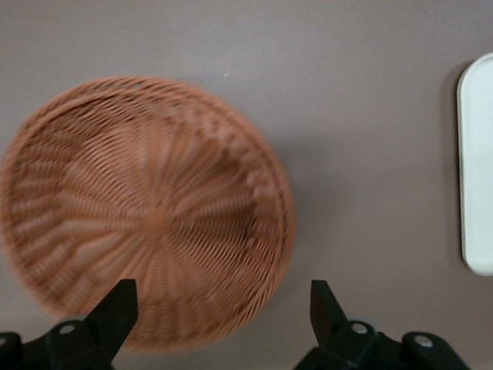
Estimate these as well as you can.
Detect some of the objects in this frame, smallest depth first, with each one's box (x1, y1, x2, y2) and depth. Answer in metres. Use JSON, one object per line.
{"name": "brown wicker basket", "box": [1, 76, 294, 352], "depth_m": 0.327}
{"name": "white plastic tray", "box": [458, 54, 493, 276], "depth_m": 0.329}

